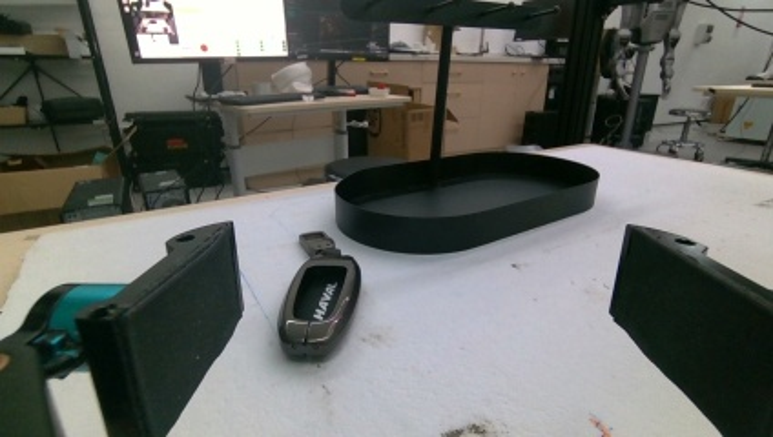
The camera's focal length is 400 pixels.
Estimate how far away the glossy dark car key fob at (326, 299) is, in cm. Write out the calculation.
Real size ~ 3.9 cm
Edges: (288, 289), (355, 307)
Apparent size = sqrt((355 - 288)**2 + (307 - 289)**2) = 69 px
Distance = focal length * real size / apparent size = 400 * 3.9 / 69 = 22.6 cm
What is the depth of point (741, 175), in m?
0.529
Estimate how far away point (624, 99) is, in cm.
330.1
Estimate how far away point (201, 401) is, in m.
0.169
